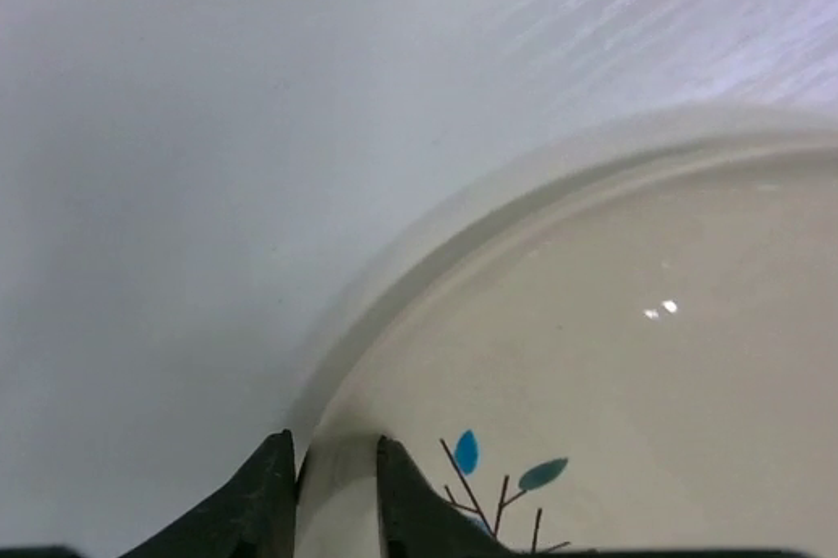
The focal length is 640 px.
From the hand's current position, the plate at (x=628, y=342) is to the right.
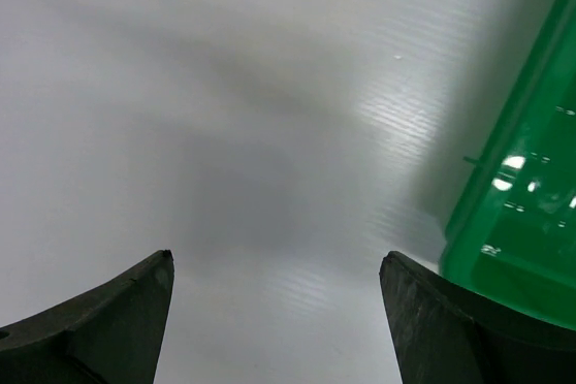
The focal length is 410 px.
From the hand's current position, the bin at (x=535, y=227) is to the right.
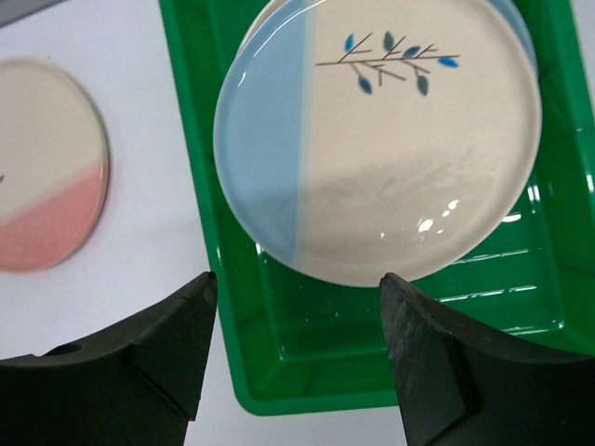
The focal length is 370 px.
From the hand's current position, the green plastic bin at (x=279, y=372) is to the left.
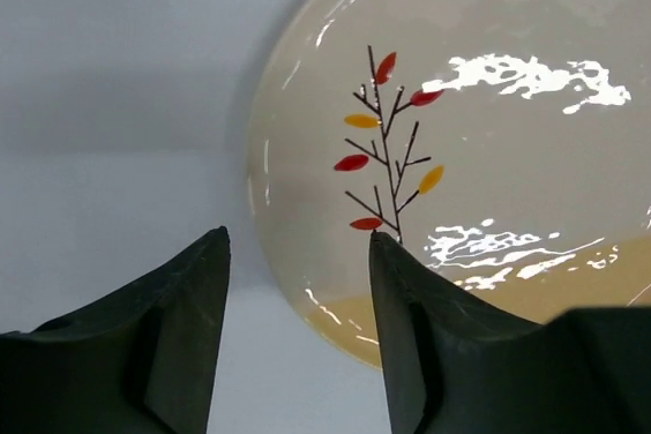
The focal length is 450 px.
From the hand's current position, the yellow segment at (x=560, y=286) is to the right.
